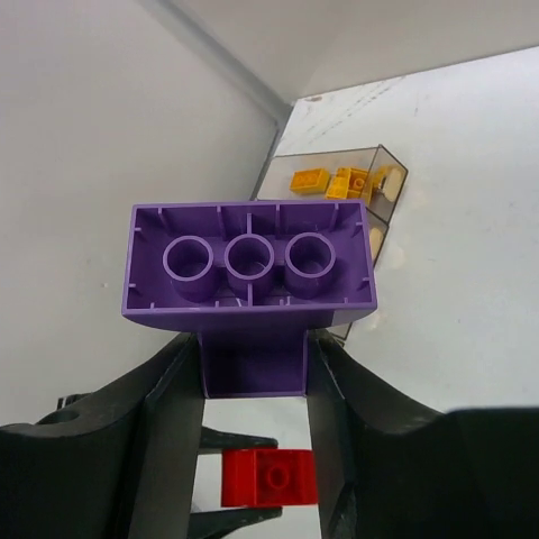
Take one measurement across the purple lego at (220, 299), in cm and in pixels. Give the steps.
Actual span: about 6.2 cm
Edge pixels: (123, 301), (375, 296)
Apparent span = sqrt((375 - 123)^2 + (301 - 296)^2) = 252 px
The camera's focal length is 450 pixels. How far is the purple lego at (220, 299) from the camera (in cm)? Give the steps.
Distance = focal length * actual span / apparent span = 450 * 6.2 / 252 = 11.1 cm
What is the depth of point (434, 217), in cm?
52.2
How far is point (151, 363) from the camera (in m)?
0.104
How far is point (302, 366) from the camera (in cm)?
14.4
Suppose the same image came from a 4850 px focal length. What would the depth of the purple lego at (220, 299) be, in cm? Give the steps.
Distance = focal length * actual span / apparent span = 4850 * 6.2 / 252 = 119.3 cm
